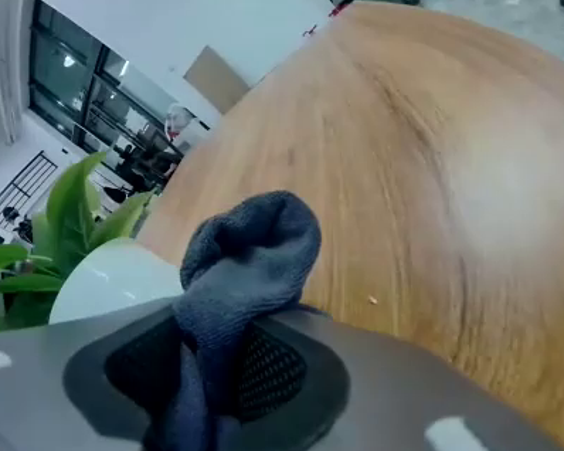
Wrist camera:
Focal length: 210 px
Prompt: The surface at <203, 115> or the surface at <306, 258>, farther from camera? Format: JSON
Response: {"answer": "surface at <203, 115>"}

Prompt: Under 1 m from the camera, the surface at <349, 16>? Format: JSON
Response: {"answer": true}

Prompt: What's the z-distance of the surface at <221, 141> from the camera? In metres, please. Format: JSON
Response: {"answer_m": 0.6}

Prompt: farther from camera: the surface at <167, 166> or the surface at <244, 33>? Format: JSON
Response: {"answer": "surface at <167, 166>"}

